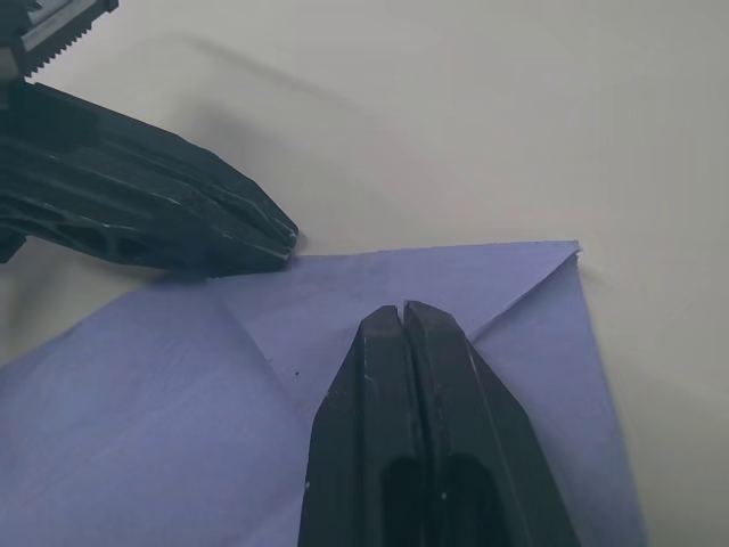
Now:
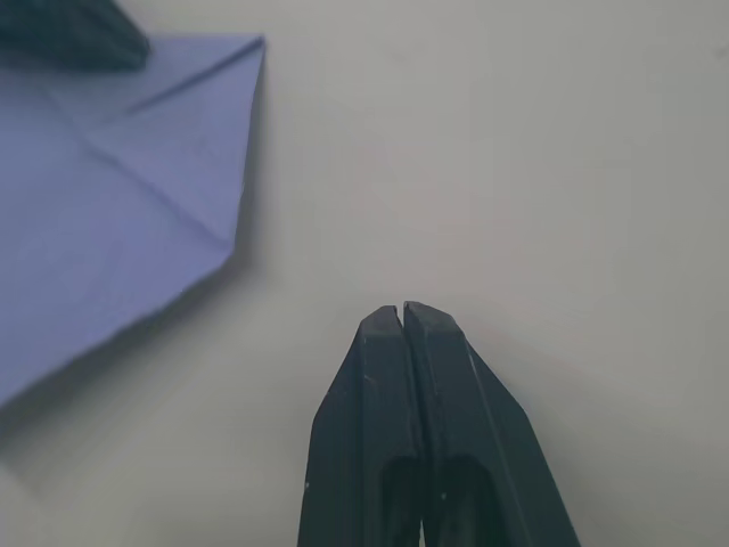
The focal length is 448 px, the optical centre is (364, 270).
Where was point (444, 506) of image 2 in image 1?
on the gripper
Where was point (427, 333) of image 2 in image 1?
on the gripper
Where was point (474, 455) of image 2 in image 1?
on the gripper
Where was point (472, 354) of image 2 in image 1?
on the gripper
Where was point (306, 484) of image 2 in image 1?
on the gripper
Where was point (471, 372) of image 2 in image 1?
on the gripper
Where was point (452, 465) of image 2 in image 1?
on the gripper
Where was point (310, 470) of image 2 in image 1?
on the gripper
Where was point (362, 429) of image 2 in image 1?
on the gripper
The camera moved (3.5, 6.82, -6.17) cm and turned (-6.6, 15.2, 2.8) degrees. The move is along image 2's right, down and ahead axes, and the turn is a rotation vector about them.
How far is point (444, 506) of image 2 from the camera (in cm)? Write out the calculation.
In image 1: it moves with the camera, so can't triangulate
Estimated depth ~ 5.9 cm
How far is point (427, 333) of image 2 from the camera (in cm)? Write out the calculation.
In image 1: it moves with the camera, so can't triangulate
Estimated depth ~ 7.4 cm
